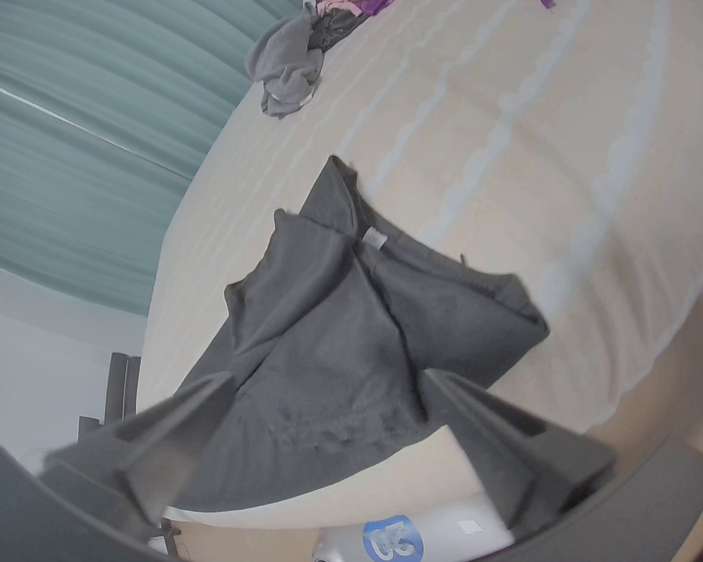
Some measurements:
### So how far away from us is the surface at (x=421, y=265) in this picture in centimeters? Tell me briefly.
Its depth is about 14.5 cm.

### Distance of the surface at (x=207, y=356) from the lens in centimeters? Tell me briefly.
About 29.6 cm.

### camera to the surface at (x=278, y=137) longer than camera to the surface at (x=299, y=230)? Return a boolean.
True

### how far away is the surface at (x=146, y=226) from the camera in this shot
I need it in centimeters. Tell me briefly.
I'd estimate 145.4 cm.

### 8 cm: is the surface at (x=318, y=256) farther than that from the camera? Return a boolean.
True

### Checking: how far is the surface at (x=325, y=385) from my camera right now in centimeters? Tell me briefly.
Estimated at 15.4 cm.

